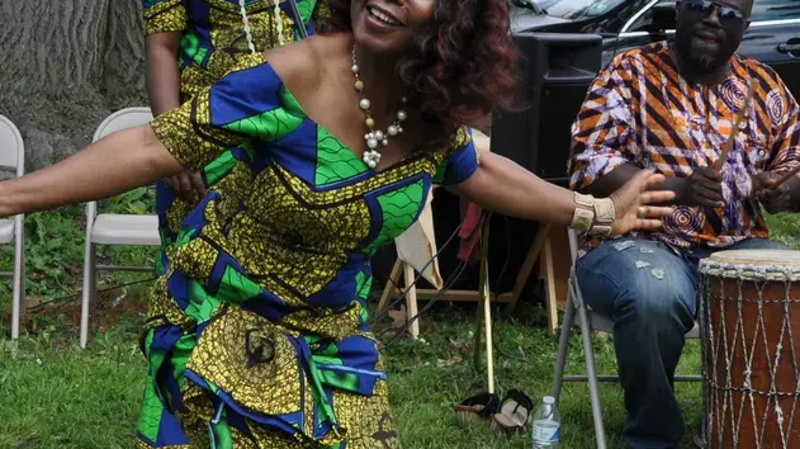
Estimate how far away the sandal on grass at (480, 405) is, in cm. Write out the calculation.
Opposite edges: (453, 406), (500, 406)
Real size ≈ 16.7 cm
Apparent size = 500 − 453 = 47 px
Focal length ≈ 1830 px
Depth = focal length × real size ÷ apparent size = 1830 × 16.7 ÷ 47 = 650.2 cm
